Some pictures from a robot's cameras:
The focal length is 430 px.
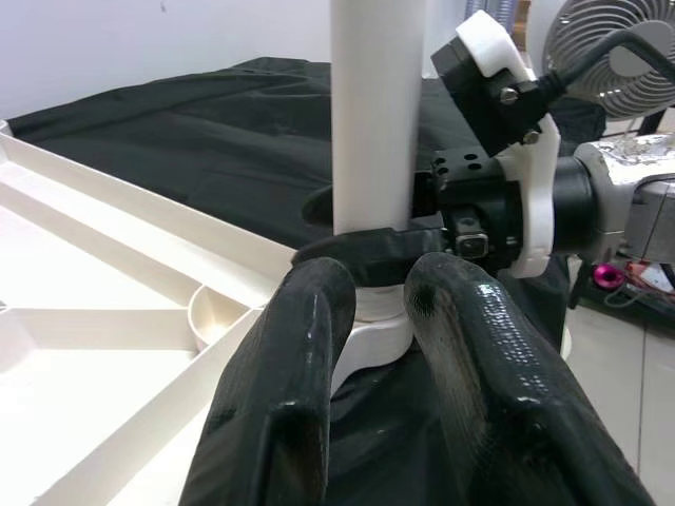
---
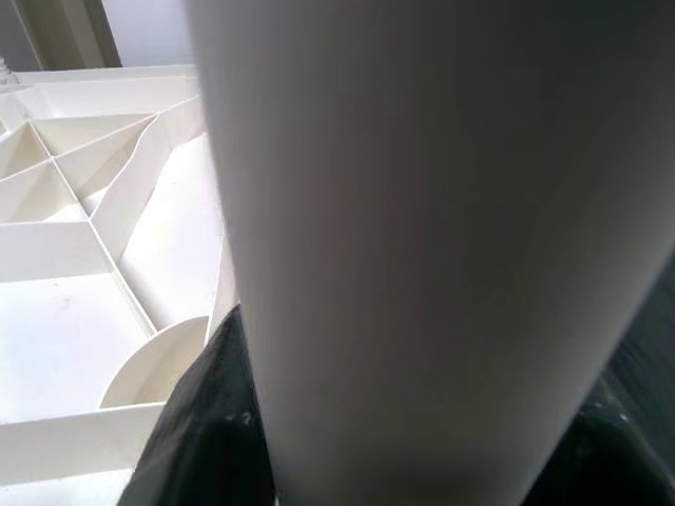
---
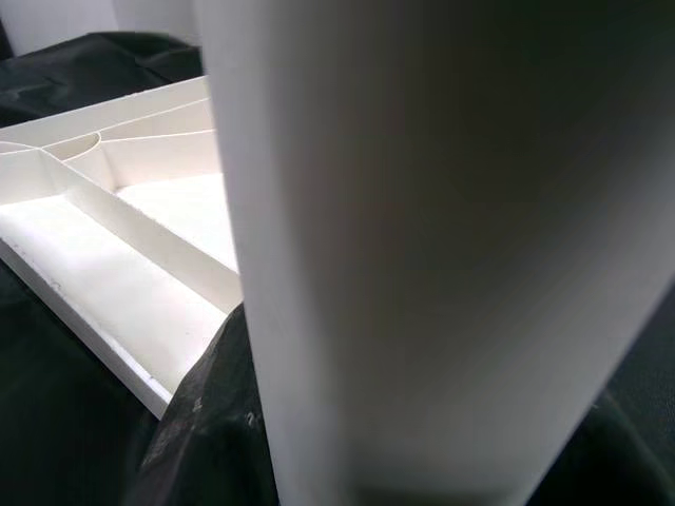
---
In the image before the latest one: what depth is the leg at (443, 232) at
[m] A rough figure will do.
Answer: 0.05
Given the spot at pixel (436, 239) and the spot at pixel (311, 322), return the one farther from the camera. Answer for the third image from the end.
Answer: spot at pixel (436, 239)
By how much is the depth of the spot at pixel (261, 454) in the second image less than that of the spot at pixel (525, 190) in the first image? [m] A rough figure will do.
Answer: 0.13
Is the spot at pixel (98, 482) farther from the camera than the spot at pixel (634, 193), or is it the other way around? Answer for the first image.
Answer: spot at pixel (634, 193)
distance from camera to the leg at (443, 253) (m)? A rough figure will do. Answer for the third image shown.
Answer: 0.05
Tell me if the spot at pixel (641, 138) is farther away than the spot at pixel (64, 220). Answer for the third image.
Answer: no
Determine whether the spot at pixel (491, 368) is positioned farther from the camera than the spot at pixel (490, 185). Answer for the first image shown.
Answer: no
